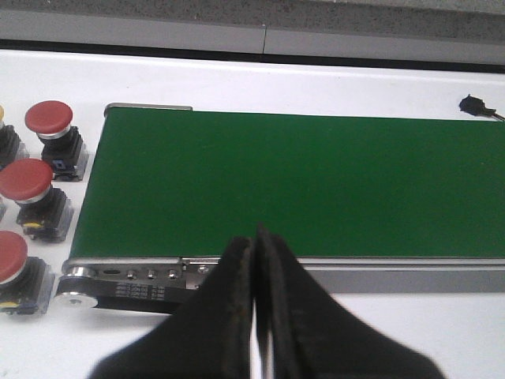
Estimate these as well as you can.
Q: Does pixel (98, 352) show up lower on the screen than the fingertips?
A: yes
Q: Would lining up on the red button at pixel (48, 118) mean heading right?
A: no
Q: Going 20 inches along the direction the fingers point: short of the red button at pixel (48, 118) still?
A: no
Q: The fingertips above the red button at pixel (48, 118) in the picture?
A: no
